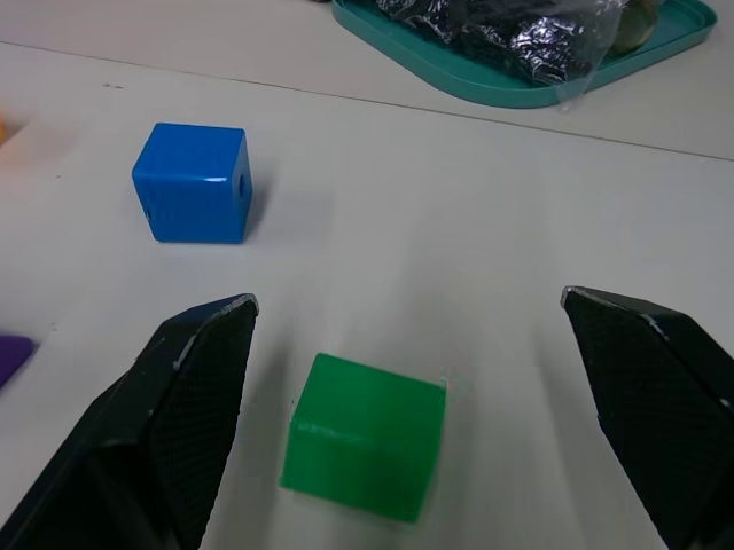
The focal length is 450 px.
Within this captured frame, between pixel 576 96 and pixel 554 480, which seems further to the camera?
pixel 576 96

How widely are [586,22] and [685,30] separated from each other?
0.126 m

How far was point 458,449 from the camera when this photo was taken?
112 millimetres

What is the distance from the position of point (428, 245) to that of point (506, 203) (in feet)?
0.143

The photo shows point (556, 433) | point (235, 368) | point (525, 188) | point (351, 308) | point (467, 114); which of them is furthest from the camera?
point (467, 114)

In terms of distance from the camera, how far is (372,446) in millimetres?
88

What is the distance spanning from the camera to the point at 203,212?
14.3 centimetres

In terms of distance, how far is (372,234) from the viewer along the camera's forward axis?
6.40 inches

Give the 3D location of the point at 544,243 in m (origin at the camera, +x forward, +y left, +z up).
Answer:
(0.166, -0.065, 0.010)

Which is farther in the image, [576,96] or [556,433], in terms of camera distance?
[576,96]

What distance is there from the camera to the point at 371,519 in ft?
0.330

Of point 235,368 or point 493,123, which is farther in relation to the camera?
point 493,123

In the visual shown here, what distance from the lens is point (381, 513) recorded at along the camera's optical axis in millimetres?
99

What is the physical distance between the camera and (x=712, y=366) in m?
0.063

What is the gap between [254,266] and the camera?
5.85 inches

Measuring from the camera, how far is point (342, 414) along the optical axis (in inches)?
3.59

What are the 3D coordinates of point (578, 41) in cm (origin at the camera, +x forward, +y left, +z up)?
(24.5, -11.6, 12.6)

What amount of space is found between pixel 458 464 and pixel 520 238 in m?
0.090

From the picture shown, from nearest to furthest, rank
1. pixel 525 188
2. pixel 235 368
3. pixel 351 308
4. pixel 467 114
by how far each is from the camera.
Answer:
pixel 235 368 < pixel 351 308 < pixel 525 188 < pixel 467 114

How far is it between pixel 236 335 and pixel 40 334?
73mm

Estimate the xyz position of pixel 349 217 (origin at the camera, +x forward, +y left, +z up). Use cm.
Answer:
(16.8, 0.7, 2.0)

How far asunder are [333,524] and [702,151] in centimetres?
24.1

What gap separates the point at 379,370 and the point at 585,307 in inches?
1.81
